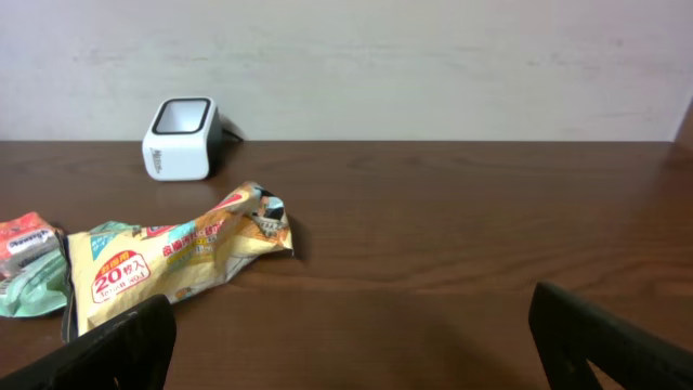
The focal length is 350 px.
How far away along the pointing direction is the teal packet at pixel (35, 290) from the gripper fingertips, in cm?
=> ~15.6 cm
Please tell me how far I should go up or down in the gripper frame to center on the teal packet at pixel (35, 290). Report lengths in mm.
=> 123 mm down
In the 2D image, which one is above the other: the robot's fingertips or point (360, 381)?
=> The robot's fingertips
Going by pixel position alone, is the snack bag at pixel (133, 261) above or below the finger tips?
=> Above
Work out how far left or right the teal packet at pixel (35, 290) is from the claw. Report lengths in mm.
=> 258 mm to the left
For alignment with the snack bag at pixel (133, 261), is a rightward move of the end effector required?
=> No
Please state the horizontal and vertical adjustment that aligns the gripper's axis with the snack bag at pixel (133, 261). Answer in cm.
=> 15.4 cm to the left and 7.9 cm down
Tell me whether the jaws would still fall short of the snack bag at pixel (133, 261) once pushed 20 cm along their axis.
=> No
